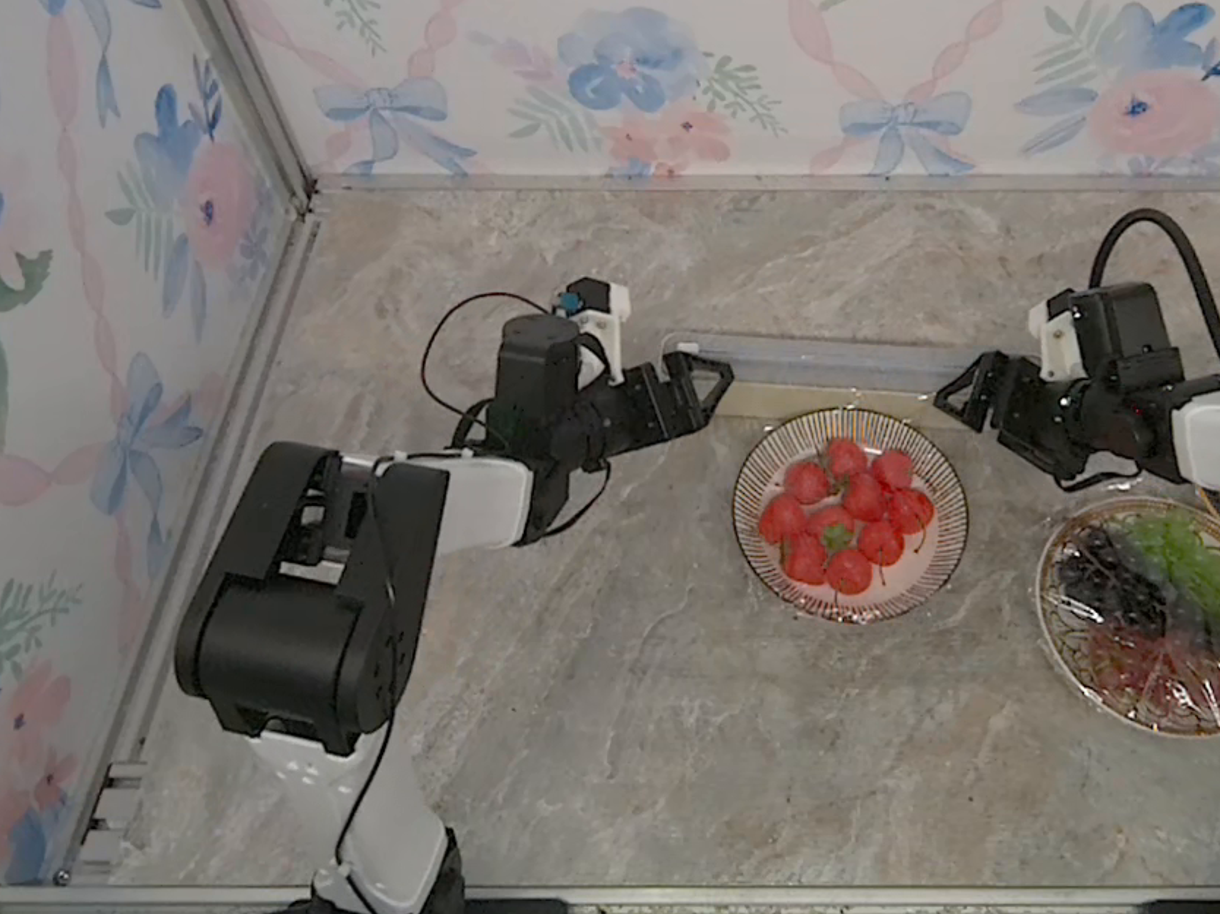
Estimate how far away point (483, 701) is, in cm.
87.7
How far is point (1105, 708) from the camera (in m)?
0.836
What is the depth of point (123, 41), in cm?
93.7
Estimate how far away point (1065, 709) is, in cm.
87.0
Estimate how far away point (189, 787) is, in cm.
83.3
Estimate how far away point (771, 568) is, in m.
0.920
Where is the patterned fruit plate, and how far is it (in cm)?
(1072, 667), 86.3 cm
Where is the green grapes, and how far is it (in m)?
(1181, 547), 0.915 m
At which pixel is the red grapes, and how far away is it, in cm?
(1169, 677), 84.1 cm
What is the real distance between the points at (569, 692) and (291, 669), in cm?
41.9
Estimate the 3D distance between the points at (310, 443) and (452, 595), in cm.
22.4
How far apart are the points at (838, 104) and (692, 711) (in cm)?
64.5
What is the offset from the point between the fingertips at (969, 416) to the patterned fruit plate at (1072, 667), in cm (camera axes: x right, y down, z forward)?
5.7, 18.5, -12.6
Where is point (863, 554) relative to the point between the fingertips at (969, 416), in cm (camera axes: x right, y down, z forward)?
-10.2, 10.9, -6.9
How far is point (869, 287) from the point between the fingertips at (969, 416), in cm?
21.2
